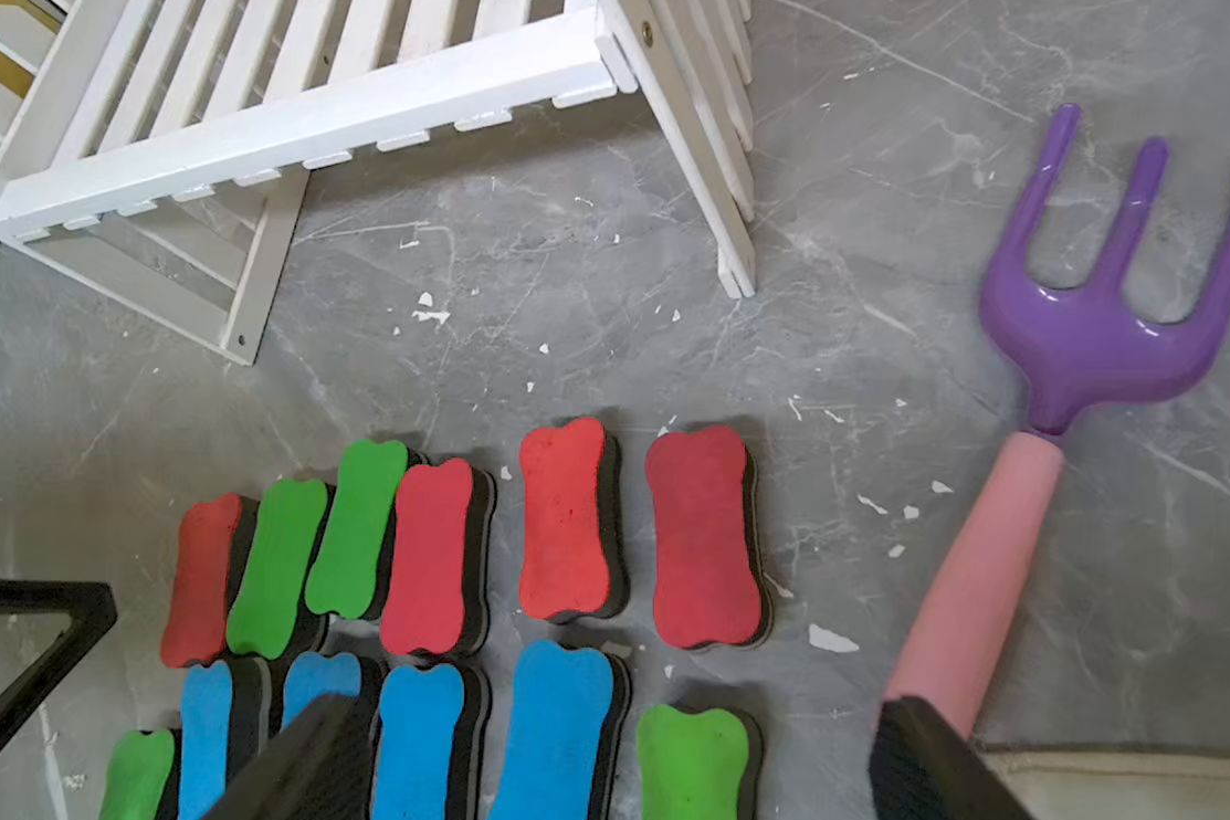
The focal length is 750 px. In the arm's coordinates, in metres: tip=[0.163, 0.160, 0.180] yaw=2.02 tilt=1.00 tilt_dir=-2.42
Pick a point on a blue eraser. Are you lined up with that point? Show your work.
Blue eraser: at (570, 685)
Where the gripper would land, going straight down: (819, 738)
Offset right in the image ≈ -0.080 m
Offset up in the image ≈ 0.014 m
Image right, in the arm's axes = (cos(yaw), sin(yaw)) = (cos(2.02), sin(2.02)) = (-0.434, 0.901)
Image up, in the arm's axes = (-sin(yaw), cos(yaw)) = (-0.901, -0.434)
Move = offset right · image right + offset up · image up = -0.080 · (-0.434, 0.901) + 0.014 · (-0.901, -0.434) = (0.022, -0.078) m
Target = tip + move = (0.163, 0.160) + (0.022, -0.078) = (0.185, 0.082) m
Distance to move = √(0.022² + (-0.078)²) = 0.081 m
Lined up (within 0.02 m)? 0.081 ≥ 0.02, so no
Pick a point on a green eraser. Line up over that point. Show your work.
Green eraser: at (371, 469)
Where the gripper would land, going straight down: (819, 738)
Offset right in the image ≈ -0.177 m
Offset up in the image ≈ 0.094 m
Image right, in the arm's axes = (cos(yaw), sin(yaw)) = (cos(2.02), sin(2.02)) = (-0.434, 0.901)
Image up, in the arm's axes = (-sin(yaw), cos(yaw)) = (-0.901, -0.434)
Move = offset right · image right + offset up · image up = -0.177 · (-0.434, 0.901) + 0.094 · (-0.901, -0.434) = (-0.008, -0.200) m
Target = tip + move = (0.163, 0.160) + (-0.008, -0.200) = (0.155, -0.040) m
Distance to move = √((-0.008)² + (-0.200)²) = 0.200 m
Lined up before the move (within 0.02 m)? 0.200 ≥ 0.02, so no
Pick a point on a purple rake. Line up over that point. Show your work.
Purple rake: at (1085, 349)
Where the gripper would land, going straight down: (819, 738)
Offset right in the image ≈ 0.100 m
Offset up in the image ≈ 0.107 m
Image right, in the arm's axes = (cos(yaw), sin(yaw)) = (cos(2.02), sin(2.02)) = (-0.434, 0.901)
Image up, in the arm's axes = (-sin(yaw), cos(yaw)) = (-0.901, -0.434)
Move = offset right · image right + offset up · image up = 0.100 · (-0.434, 0.901) + 0.107 · (-0.901, -0.434) = (-0.140, 0.044) m
Target = tip + move = (0.163, 0.160) + (-0.140, 0.044) = (0.023, 0.204) m
Distance to move = √((-0.140)² + 0.044²) = 0.147 m
Lined up before the move (within 0.02 m)? 0.147 ≥ 0.02, so no
